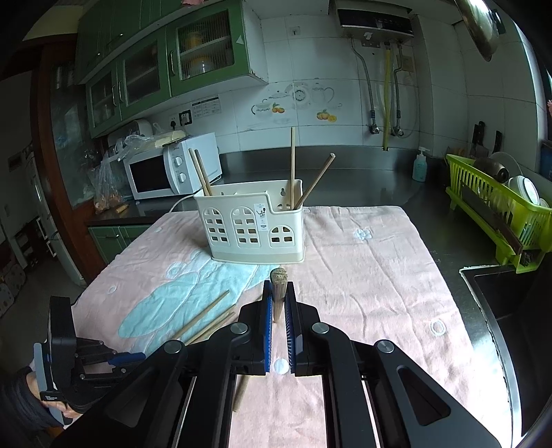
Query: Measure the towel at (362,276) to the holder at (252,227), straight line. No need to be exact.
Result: Between the towel at (362,276) and the holder at (252,227), the distance is 210 millimeters.
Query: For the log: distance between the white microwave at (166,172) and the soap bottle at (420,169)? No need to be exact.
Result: A string stretched from the white microwave at (166,172) to the soap bottle at (420,169) would measure 1143 millimeters.
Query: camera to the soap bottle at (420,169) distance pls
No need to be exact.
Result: The range from the camera to the soap bottle at (420,169) is 771 millimeters.
